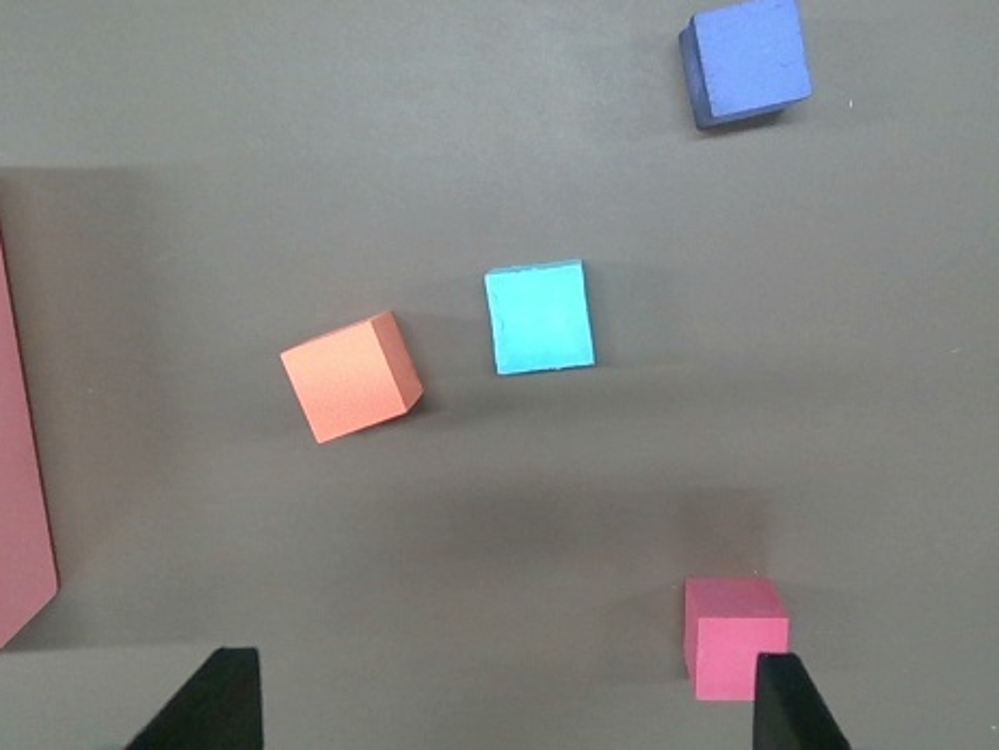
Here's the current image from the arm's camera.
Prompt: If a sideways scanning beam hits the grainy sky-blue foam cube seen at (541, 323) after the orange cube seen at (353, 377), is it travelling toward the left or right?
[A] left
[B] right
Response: [B]

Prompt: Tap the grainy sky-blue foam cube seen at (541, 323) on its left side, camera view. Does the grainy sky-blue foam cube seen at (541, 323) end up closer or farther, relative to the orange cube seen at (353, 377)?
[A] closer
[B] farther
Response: [B]

